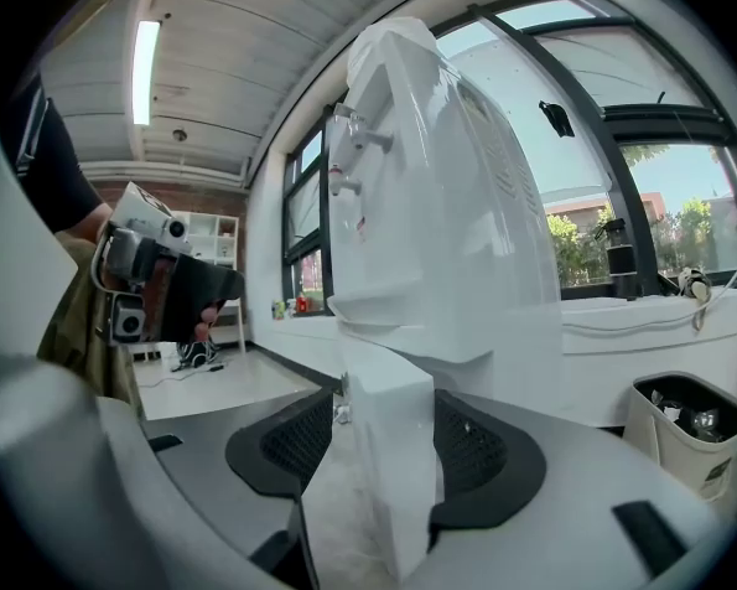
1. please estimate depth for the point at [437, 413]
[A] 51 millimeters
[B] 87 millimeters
B
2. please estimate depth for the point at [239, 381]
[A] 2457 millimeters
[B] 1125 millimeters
B
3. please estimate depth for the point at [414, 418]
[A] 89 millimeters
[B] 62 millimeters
A
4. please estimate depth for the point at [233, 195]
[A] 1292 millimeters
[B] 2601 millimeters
B
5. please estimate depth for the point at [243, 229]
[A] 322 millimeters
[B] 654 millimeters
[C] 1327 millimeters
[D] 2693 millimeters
D
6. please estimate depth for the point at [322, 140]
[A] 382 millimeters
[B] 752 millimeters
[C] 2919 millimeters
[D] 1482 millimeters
D
